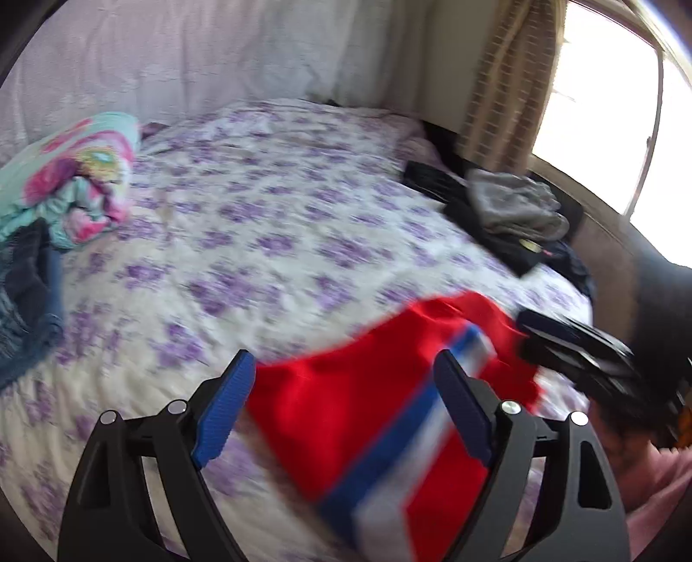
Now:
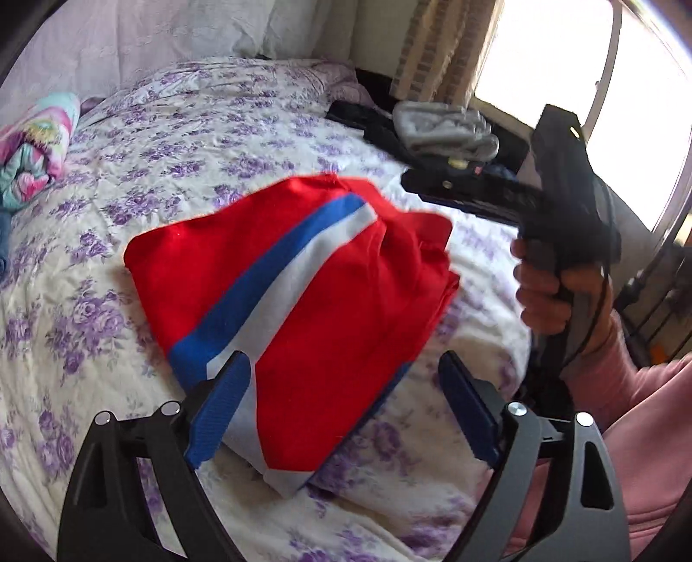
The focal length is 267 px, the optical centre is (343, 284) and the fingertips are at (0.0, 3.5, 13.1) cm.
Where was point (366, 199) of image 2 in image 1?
[484, 332]
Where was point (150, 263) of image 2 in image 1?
[276, 402]
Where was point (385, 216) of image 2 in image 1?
[501, 350]
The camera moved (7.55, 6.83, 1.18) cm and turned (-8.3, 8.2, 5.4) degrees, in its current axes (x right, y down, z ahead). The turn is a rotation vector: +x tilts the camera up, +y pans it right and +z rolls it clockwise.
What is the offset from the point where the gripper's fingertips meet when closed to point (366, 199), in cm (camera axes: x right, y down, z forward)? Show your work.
In image 1: (484, 332)
Lens distortion: too large to triangulate
Depth ≈ 20.9 cm
Right of the camera ≈ 1.9 cm
Down from the camera ≈ -6.9 cm
Offset = (right, down, depth) - fingertips = (1.9, -6.9, 20.9) - (0.0, 3.5, 13.1) = (1.9, -10.4, 7.8) cm
Would closing now pinch that exact spot? no
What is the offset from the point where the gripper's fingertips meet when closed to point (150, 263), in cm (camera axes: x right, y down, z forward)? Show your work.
In image 1: (276, 402)
Lens distortion: too large to triangulate
Depth ≈ 14.1 cm
Right of the camera ≈ -12.7 cm
Down from the camera ≈ -1.4 cm
Offset = (right, down, depth) - fingertips = (-12.7, -1.4, 14.1) - (0.0, 3.5, 13.1) = (-12.7, -4.9, 1.0) cm
Would closing now pinch that exact spot? no
